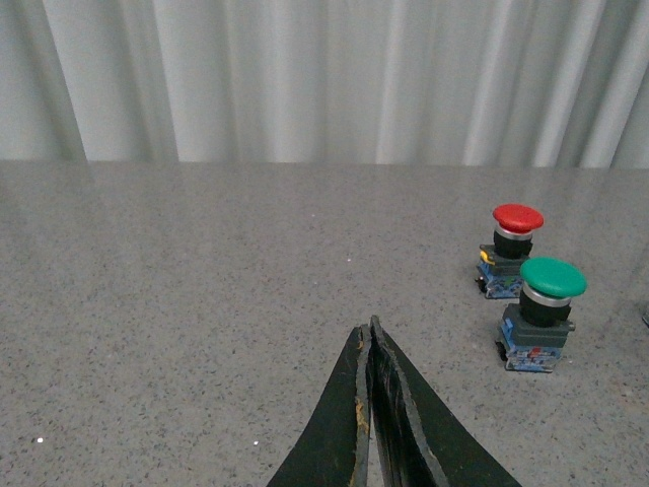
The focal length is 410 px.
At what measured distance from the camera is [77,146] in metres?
0.67

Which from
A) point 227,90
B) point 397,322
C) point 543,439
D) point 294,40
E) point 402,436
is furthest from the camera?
point 227,90

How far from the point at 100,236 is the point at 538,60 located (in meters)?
0.64

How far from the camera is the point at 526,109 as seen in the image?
0.62 m

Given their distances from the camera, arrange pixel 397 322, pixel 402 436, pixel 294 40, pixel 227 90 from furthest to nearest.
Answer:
pixel 227 90 > pixel 294 40 > pixel 397 322 > pixel 402 436

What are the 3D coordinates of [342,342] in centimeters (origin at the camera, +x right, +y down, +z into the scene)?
(1.4, 6.9, 30.3)

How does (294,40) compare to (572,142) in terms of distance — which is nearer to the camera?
(294,40)

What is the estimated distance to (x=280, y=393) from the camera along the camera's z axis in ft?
0.86

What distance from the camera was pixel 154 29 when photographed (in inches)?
22.16

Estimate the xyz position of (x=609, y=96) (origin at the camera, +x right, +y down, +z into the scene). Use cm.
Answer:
(42.7, -22.8, 59.9)

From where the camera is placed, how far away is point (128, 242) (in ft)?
1.42

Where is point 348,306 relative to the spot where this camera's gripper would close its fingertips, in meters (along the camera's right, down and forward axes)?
(0.010, 0.030, 0.238)

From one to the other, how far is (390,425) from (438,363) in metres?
0.23

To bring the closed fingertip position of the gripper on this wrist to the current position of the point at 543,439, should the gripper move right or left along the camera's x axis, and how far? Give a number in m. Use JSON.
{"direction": "right", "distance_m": 0.118}

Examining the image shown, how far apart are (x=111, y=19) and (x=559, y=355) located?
0.68m

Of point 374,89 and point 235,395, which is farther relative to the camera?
point 374,89

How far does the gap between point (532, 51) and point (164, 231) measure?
565mm

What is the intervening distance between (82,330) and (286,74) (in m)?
0.44

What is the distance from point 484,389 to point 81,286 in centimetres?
34.5

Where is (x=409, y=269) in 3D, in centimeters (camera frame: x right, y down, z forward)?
(8.2, 1.9, 38.9)

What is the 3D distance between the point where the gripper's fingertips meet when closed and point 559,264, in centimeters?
21.1

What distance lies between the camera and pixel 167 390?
264 millimetres

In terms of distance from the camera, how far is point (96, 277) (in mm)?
376

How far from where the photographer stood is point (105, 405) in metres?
0.25

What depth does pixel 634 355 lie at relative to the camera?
29.3cm

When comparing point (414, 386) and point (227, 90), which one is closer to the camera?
point (414, 386)

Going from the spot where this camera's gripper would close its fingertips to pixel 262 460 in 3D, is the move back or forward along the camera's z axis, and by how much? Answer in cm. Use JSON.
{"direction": "forward", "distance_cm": 12.2}
